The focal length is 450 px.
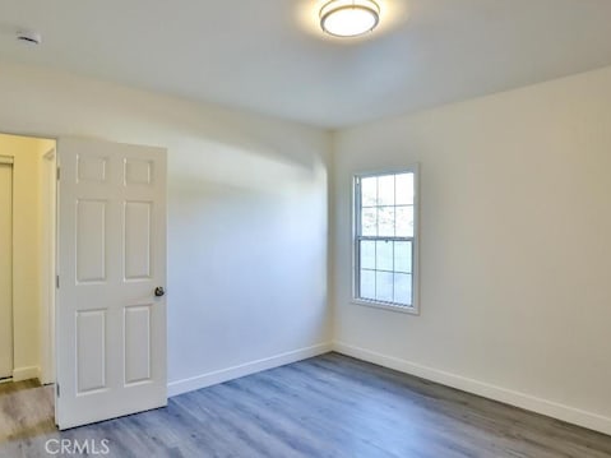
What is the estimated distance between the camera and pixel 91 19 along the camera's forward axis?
2403mm

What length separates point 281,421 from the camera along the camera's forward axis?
3.33 m

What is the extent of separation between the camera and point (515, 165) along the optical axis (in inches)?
147

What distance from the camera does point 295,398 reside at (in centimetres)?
379

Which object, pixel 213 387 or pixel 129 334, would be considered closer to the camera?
pixel 129 334

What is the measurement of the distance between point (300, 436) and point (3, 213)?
3415mm

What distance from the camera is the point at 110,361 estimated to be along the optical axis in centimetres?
330

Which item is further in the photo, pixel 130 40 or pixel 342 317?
pixel 342 317

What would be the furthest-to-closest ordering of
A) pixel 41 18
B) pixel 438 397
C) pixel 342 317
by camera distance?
pixel 342 317 → pixel 438 397 → pixel 41 18

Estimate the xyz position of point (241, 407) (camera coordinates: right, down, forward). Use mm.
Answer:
(-514, 1430, 3584)

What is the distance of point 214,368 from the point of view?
4116 millimetres

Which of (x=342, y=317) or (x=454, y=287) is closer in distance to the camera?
(x=454, y=287)

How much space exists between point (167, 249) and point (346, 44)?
7.15 feet

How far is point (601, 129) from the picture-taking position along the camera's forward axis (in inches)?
131

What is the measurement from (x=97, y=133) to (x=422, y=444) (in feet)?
10.6

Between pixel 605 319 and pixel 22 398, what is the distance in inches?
181

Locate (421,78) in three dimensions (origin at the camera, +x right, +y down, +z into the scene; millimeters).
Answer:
(872, -1137, 3457)

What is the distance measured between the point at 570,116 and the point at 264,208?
269cm

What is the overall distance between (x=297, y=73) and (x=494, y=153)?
181cm

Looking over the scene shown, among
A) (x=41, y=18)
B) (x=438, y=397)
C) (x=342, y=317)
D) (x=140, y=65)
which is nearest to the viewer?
(x=41, y=18)

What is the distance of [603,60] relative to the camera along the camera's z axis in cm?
315

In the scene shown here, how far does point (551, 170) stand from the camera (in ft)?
11.7

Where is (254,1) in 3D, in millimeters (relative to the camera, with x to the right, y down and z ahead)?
(-257, -1135, 2241)
